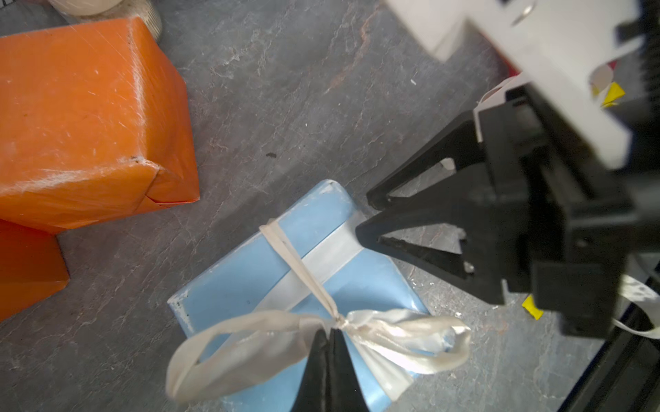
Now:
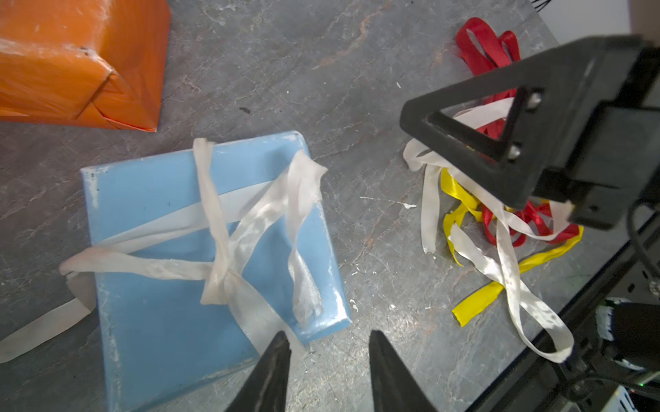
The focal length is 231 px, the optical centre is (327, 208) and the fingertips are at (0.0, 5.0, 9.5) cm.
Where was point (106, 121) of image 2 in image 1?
[158, 205]
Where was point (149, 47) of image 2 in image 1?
[178, 127]
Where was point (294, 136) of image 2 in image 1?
[330, 186]
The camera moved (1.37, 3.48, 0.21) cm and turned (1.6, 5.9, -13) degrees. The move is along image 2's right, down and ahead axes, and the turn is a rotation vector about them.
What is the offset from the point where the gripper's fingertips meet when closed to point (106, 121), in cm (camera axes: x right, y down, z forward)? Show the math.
Match in image 1: (158, 205)
Lens distortion: small, but non-square pixels can throw off triangulation
Depth ≈ 19.6 cm
Right of the camera ≈ -18.8 cm
Down from the camera ≈ -7.0 cm
Offset = (right, down, depth) - fingertips = (-18.8, -7.0, 19.6) - (0.0, 5.0, 9.5) = (-18.8, -12.0, 10.1) cm
Between the fingers? no
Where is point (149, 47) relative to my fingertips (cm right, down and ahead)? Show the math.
Match in image 1: (178, 127)
Lens distortion: small, but non-square pixels can throw off triangulation
Depth ≈ 20.0 cm
Right of the camera ≈ -15.5 cm
Down from the camera ≈ -13.1 cm
Offset = (right, down, depth) - fingertips = (-15.5, -13.1, 20.0) - (0.0, 5.0, 9.5) = (-15.5, -18.1, 10.5) cm
Between the fingers? no
